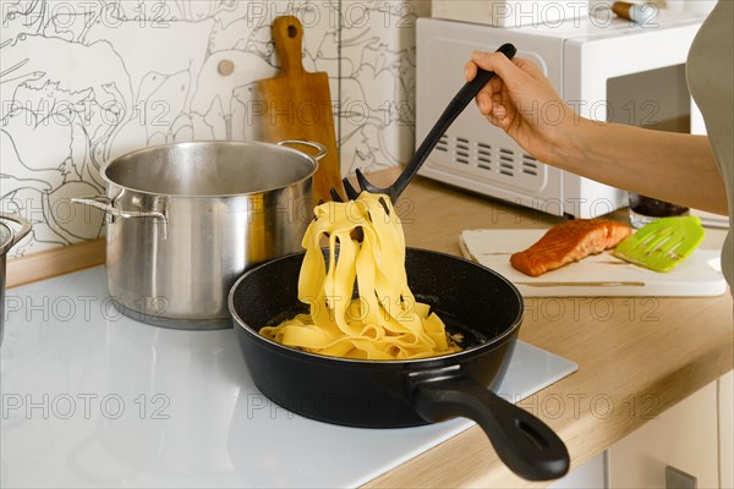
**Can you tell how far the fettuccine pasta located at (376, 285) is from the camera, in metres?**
1.606 metres

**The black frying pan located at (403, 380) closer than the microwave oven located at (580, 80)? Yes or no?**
Yes

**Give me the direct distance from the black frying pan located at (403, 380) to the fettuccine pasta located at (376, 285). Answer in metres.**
0.173 metres

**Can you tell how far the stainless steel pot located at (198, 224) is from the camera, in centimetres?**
169.1 centimetres

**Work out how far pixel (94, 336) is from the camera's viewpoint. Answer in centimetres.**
173.5 centimetres

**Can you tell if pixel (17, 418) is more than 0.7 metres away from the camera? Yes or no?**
Yes

